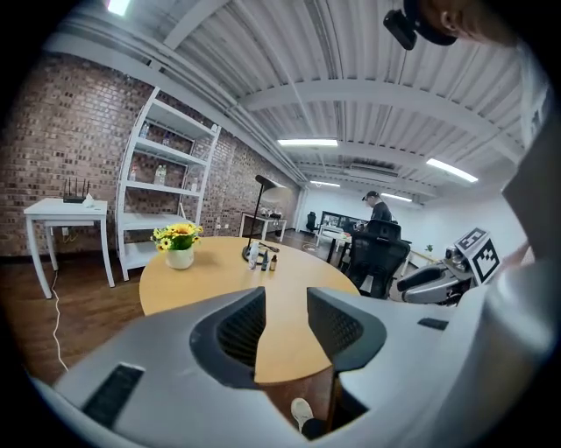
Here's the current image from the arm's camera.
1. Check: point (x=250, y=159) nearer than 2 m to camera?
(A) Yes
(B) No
(B)
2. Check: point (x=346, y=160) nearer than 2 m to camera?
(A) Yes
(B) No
(B)
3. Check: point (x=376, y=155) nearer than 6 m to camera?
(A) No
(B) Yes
(B)
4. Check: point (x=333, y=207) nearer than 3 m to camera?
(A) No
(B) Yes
(A)
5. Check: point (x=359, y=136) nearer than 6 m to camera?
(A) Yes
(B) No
(A)
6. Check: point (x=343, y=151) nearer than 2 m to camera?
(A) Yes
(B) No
(B)
